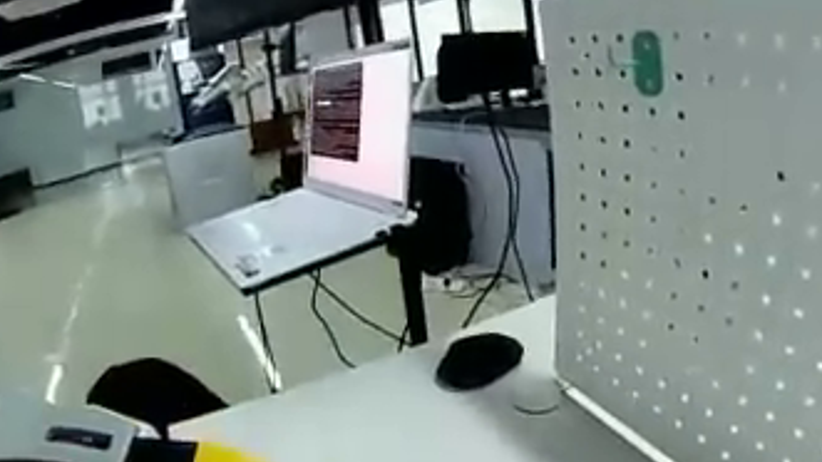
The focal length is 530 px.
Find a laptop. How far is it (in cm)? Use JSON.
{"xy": [351, 199], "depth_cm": 82.8}
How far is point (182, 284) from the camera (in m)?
3.16
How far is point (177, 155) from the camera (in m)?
3.92
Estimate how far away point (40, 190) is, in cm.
509.9
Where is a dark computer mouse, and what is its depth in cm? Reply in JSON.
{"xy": [478, 361], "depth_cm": 54.9}
